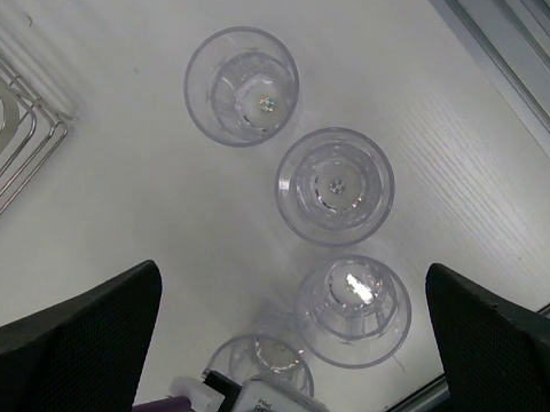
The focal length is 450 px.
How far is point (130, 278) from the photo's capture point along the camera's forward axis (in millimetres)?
131

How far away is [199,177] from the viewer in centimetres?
42.0

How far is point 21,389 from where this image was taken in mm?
78

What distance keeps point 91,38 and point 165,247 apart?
20.9cm

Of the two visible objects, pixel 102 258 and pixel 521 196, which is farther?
pixel 102 258

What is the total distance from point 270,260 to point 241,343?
86 mm

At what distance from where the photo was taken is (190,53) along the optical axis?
0.41m

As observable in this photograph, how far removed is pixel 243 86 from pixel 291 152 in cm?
7.3

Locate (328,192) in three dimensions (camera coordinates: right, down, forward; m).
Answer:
(0.047, -0.011, 0.397)

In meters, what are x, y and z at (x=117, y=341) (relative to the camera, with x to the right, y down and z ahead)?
(-0.041, 0.036, 0.118)

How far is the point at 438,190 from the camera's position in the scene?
379 mm

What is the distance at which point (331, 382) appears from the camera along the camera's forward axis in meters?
0.41

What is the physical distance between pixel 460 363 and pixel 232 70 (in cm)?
30.8

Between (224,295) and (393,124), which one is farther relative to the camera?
(224,295)

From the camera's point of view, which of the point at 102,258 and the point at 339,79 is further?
the point at 102,258

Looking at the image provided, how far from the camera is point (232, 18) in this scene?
406mm

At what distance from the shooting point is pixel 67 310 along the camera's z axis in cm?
10.3

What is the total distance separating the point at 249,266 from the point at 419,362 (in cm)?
17.7

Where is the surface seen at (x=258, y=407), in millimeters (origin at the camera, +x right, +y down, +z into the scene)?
(-7, 82, 180)

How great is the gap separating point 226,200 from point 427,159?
18.3 cm

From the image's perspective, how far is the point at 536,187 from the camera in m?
0.36
